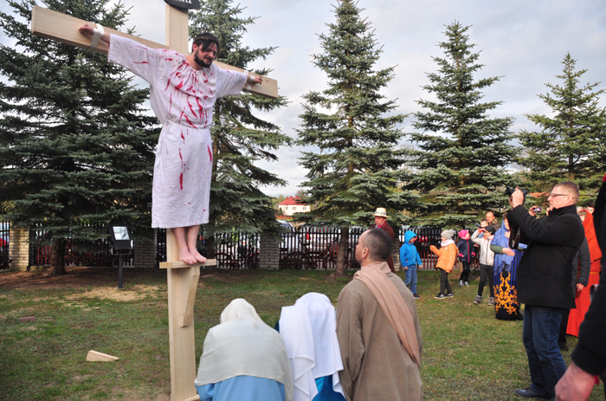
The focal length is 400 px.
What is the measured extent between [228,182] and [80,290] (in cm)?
492

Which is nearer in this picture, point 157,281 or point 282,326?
point 282,326

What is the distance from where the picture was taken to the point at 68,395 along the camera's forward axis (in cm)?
414

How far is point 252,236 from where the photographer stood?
15.2 meters

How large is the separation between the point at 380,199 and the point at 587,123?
9369 millimetres

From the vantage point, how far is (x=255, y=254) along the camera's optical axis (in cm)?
1527

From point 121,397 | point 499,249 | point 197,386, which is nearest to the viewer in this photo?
point 197,386

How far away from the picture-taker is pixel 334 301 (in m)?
9.59

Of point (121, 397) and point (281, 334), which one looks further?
point (121, 397)

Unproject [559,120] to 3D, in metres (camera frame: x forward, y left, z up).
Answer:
(16.17, -10.48, 3.25)

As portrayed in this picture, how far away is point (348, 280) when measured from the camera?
42.5ft

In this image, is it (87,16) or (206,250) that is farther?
(206,250)

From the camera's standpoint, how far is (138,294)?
32.3 feet

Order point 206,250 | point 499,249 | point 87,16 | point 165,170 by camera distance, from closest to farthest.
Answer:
1. point 165,170
2. point 499,249
3. point 87,16
4. point 206,250

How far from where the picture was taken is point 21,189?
11.0 meters

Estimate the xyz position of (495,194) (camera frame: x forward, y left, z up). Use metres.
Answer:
(14.24, -6.92, 0.22)

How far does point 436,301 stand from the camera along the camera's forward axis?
9.67 metres

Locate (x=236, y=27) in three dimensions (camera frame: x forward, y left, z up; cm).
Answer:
(1270, 212, 555)

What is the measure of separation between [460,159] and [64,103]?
1365cm

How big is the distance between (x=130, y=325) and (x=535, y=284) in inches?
250

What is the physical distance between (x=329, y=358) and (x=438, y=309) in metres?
6.88

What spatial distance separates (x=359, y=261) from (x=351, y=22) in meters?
12.5

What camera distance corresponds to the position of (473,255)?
14844mm
